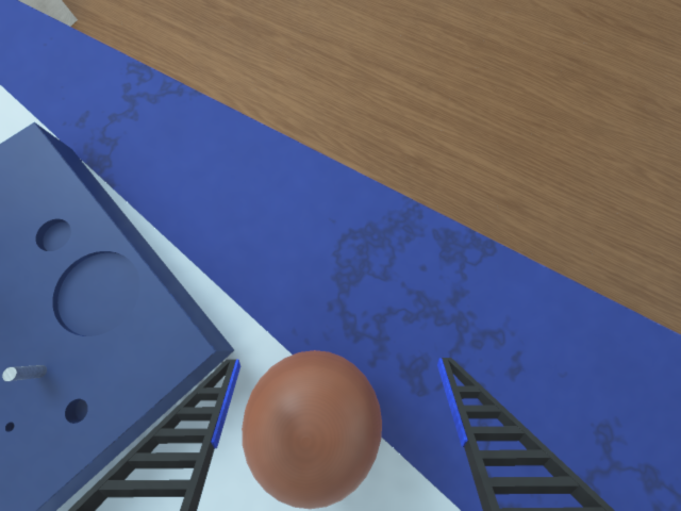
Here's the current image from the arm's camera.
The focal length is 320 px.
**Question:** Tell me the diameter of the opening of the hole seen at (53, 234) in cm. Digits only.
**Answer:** 2.0

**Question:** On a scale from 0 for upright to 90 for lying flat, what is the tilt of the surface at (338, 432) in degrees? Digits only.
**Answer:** 67

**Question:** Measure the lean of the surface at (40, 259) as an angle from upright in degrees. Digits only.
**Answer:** 90

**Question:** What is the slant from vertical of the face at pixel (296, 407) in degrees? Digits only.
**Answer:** 67

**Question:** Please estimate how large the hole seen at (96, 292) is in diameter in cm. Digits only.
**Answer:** 4.7

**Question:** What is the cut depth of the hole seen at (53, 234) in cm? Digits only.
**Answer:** 0.5

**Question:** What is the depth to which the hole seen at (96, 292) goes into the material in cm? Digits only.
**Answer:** 0.3

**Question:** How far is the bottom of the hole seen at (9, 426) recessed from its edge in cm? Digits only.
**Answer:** 0.4

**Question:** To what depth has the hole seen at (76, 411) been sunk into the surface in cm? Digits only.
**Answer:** 0.6

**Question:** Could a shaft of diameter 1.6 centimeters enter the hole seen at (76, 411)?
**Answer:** no

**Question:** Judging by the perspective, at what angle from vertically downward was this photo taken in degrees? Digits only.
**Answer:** 16

